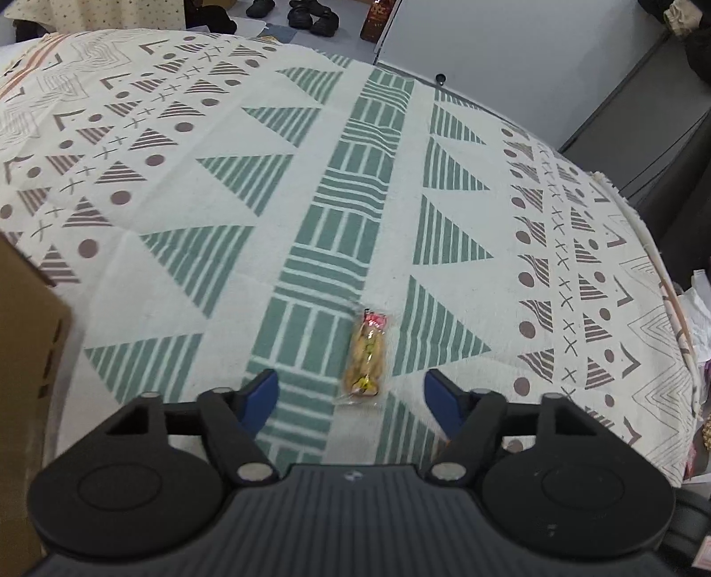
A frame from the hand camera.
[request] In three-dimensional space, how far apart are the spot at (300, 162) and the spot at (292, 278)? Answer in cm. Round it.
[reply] Approximately 10 centimetres.
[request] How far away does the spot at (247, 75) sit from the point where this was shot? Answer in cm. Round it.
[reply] Approximately 28 centimetres.
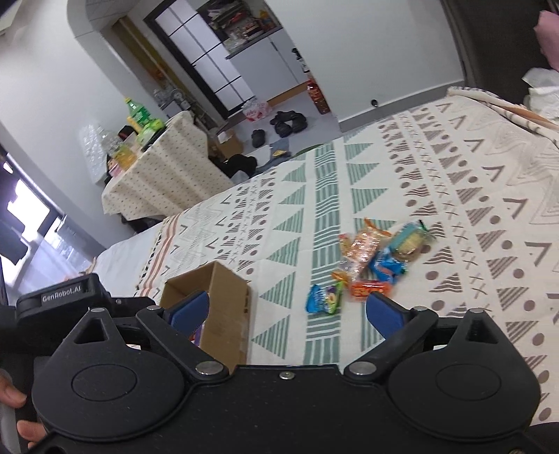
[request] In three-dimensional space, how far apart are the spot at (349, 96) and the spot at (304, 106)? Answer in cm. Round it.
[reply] Approximately 78 centimetres.
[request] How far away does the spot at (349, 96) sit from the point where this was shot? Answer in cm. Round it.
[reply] Approximately 141 centimetres.
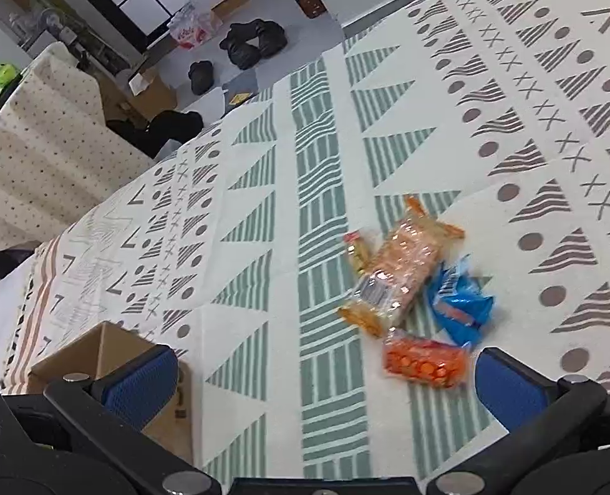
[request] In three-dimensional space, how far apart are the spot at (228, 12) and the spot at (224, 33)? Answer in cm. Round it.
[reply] Approximately 30 centimetres.
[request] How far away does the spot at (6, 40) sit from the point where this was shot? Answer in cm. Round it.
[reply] Approximately 147 centimetres.
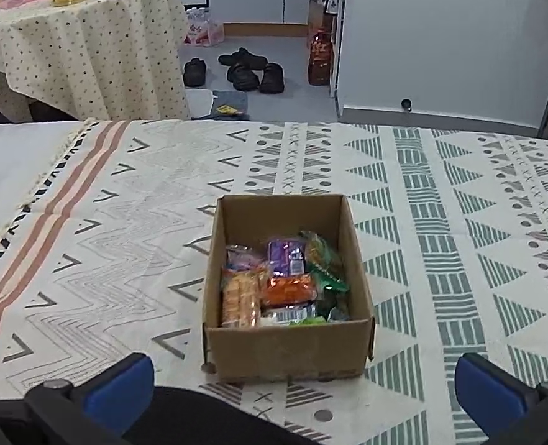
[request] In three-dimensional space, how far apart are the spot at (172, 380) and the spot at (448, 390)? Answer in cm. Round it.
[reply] Approximately 29 centimetres.
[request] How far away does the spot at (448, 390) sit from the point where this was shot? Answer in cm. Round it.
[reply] Approximately 43 centimetres.
